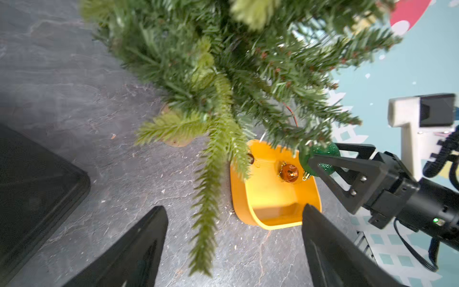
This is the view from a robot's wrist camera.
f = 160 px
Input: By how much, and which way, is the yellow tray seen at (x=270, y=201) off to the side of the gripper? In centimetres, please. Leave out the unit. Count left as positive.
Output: -9.5
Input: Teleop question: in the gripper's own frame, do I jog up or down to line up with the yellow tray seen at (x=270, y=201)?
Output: down
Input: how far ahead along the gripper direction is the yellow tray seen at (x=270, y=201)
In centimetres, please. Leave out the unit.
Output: 22.3
